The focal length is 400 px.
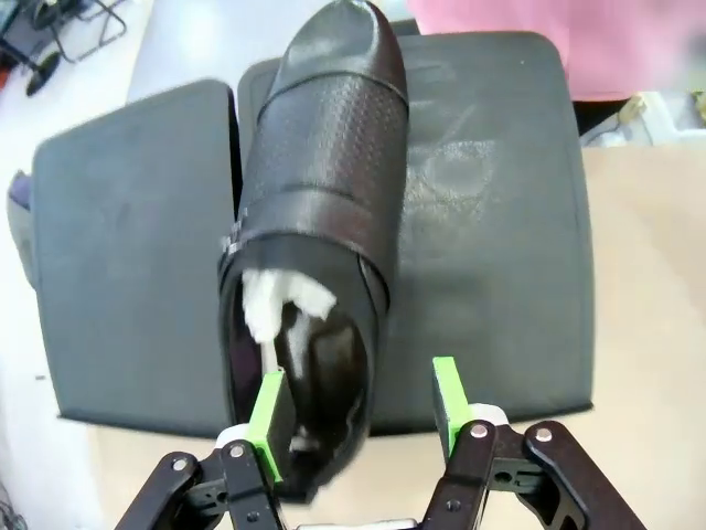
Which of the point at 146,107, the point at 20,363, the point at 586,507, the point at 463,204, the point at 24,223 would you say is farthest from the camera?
the point at 20,363

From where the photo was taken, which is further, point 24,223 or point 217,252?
point 24,223

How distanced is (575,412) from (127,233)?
33.0 cm

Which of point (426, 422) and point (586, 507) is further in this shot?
point (426, 422)

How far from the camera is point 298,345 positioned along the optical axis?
0.166m

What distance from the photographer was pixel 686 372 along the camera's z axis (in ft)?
0.864

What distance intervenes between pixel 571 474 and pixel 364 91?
0.571 ft

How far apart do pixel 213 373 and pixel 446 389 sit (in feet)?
0.634

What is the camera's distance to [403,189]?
0.599ft

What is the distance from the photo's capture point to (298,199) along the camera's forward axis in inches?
6.07

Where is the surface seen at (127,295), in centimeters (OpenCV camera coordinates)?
(-16.6, 1.7, 26.0)

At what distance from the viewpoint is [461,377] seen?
23.5 cm

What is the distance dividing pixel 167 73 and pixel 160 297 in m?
1.747

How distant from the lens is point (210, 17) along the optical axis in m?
1.577

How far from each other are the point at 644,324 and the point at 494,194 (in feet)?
0.647

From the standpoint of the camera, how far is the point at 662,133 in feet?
3.689

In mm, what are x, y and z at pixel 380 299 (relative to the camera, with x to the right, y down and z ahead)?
(10, 11, 154)

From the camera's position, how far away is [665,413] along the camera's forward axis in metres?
0.261

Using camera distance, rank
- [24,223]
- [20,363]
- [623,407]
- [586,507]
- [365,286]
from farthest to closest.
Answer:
[20,363]
[24,223]
[623,407]
[365,286]
[586,507]

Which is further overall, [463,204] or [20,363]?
[20,363]

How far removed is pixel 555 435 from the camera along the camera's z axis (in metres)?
0.085

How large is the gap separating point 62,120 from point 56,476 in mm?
1793

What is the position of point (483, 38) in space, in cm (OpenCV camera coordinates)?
(8.1, -14.7, 21.5)
